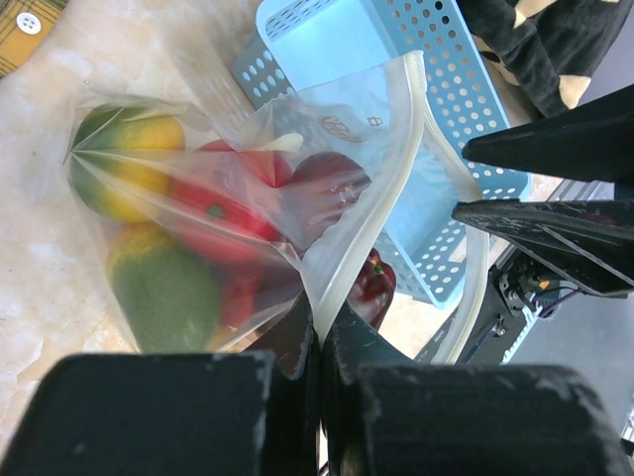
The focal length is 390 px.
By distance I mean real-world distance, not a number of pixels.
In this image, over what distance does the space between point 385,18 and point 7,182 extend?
0.378 metres

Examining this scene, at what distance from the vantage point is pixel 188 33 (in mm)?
315

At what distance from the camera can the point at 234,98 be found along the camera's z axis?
33.6cm

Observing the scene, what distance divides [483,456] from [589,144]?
179 mm

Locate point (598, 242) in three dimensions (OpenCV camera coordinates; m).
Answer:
(0.115, 0.002, 0.158)

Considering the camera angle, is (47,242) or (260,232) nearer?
(260,232)

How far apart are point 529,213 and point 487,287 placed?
0.403 meters

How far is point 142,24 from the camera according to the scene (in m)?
0.296

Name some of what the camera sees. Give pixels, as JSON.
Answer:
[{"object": "whitish strip", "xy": [395, 178]}]

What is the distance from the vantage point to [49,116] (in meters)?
0.265

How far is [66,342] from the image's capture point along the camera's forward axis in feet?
0.888

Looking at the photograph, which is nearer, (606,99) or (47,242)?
(606,99)

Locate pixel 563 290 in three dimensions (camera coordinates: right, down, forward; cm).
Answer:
(38.8, 8.3, 61.6)

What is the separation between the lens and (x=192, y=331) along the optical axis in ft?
0.786

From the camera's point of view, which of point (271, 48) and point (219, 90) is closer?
point (271, 48)

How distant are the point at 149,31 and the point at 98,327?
22.9cm

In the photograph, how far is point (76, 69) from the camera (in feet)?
0.896

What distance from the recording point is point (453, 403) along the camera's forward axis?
3.2 cm
